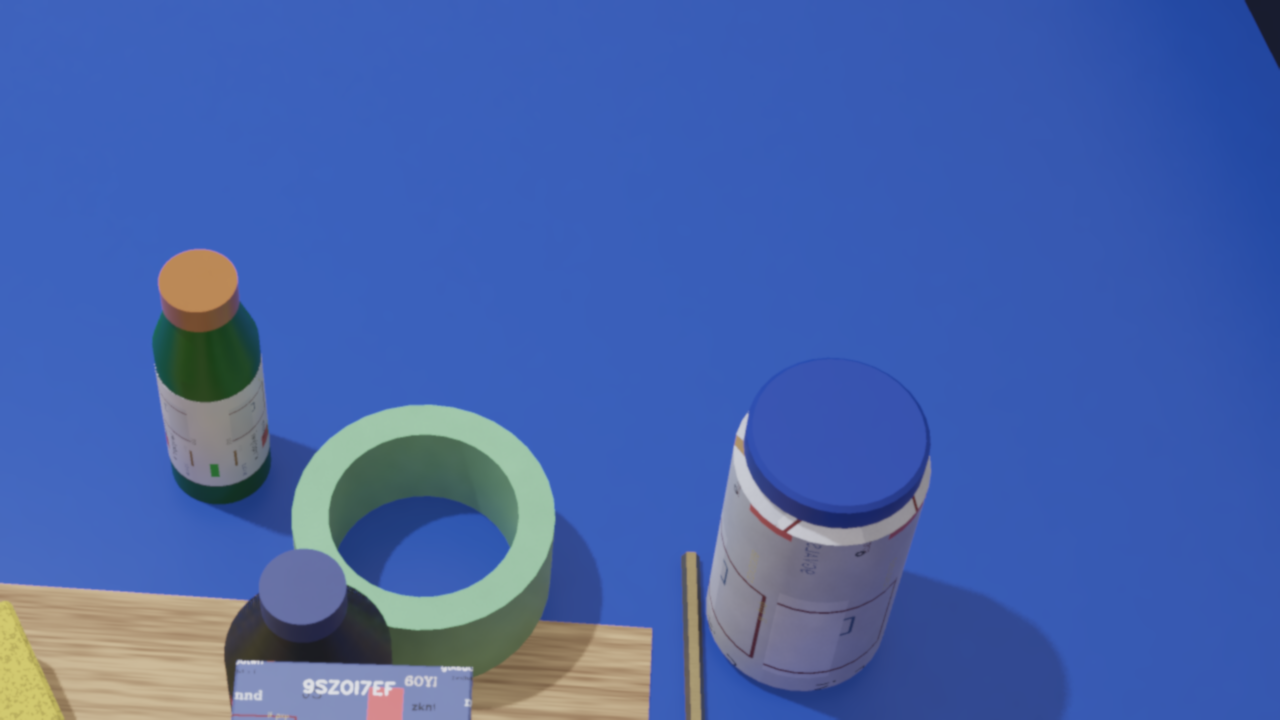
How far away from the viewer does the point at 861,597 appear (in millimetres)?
963

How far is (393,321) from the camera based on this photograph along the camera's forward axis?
1.12 metres

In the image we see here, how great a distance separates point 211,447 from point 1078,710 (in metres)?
0.37

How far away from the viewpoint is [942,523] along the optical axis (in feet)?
3.53

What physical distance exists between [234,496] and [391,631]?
0.12 meters

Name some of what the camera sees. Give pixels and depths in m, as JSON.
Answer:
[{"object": "bottle", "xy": [210, 380], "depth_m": 0.983}]

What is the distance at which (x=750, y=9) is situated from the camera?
1.24 meters

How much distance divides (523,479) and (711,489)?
0.326 feet

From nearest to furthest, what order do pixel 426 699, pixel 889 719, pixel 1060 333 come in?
pixel 426 699
pixel 889 719
pixel 1060 333

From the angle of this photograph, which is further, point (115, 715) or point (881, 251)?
point (881, 251)

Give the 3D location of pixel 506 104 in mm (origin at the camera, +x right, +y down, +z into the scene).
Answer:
(-63, -121, 1194)

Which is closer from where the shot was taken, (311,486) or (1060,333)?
(311,486)

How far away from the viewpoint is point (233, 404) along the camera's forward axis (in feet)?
3.29

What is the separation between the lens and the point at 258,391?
1.01 meters

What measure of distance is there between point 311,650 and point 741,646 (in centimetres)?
20.7

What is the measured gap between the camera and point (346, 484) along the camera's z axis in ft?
3.36

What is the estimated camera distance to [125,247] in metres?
1.13

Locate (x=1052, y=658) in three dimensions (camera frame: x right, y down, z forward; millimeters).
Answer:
(171, 124, 1043)
